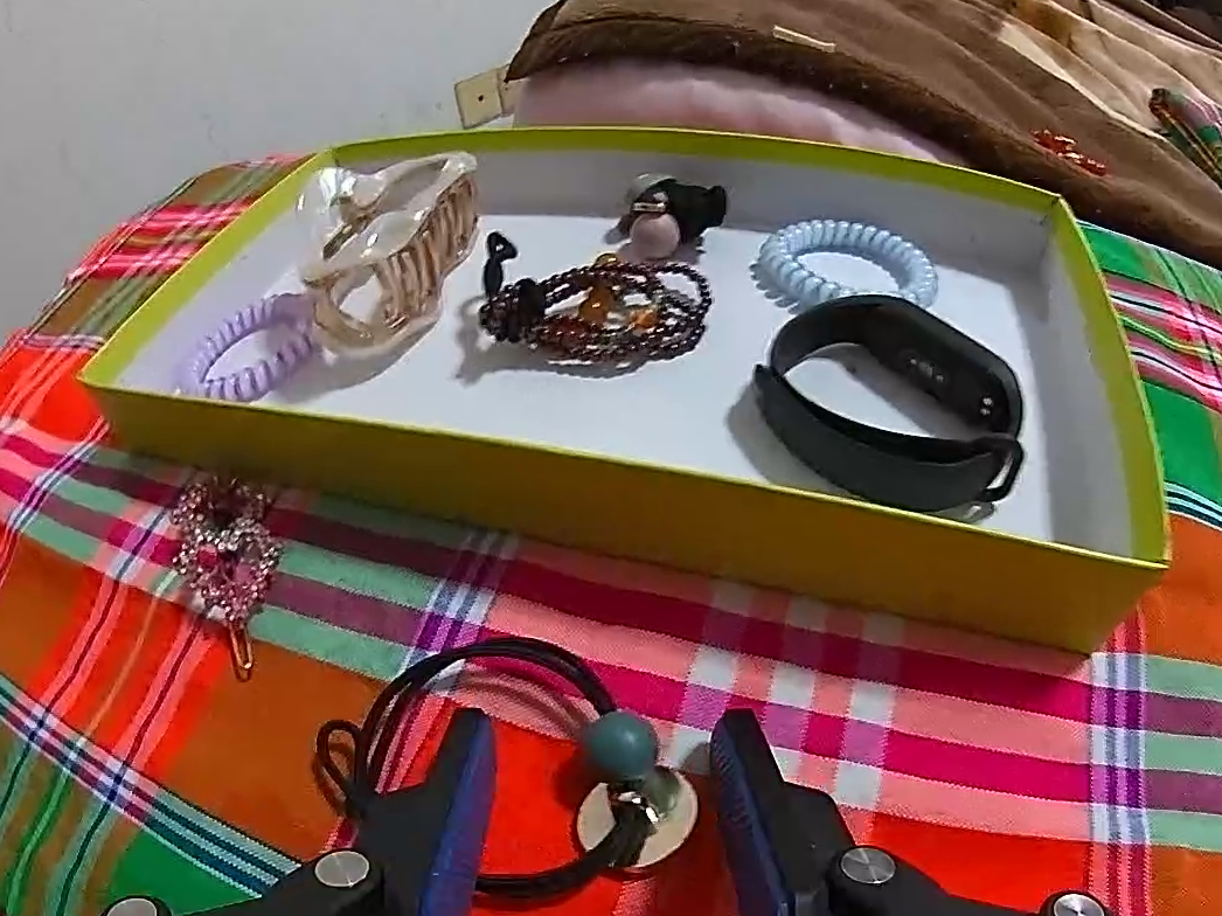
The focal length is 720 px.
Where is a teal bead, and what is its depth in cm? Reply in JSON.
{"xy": [618, 744], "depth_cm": 11.6}
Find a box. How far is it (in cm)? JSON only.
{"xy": [1054, 564], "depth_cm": 10.7}
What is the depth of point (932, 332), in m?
0.157
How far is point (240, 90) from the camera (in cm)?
72.2
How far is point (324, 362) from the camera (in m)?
0.205
